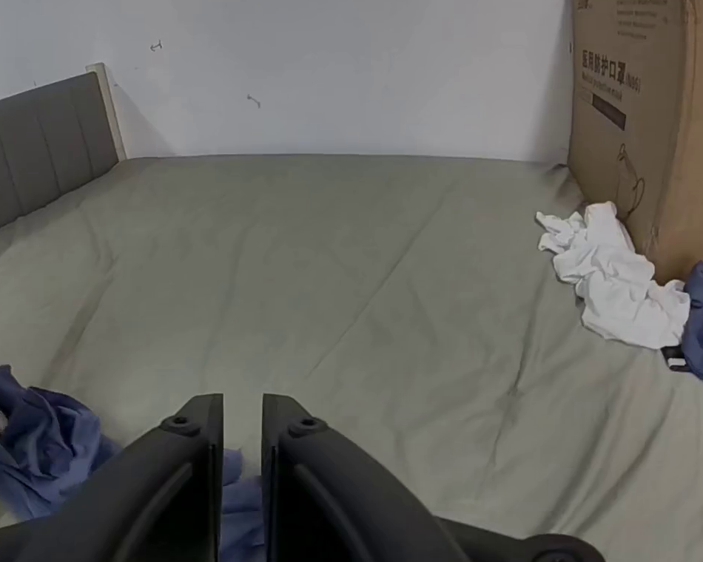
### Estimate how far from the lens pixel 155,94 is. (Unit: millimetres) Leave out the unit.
1224

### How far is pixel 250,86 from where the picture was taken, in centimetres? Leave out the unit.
115.1

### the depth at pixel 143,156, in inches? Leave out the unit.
54.3

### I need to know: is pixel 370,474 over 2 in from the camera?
Yes

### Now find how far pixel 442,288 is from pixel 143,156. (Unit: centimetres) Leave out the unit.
127.4

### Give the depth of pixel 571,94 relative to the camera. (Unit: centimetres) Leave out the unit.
96.6

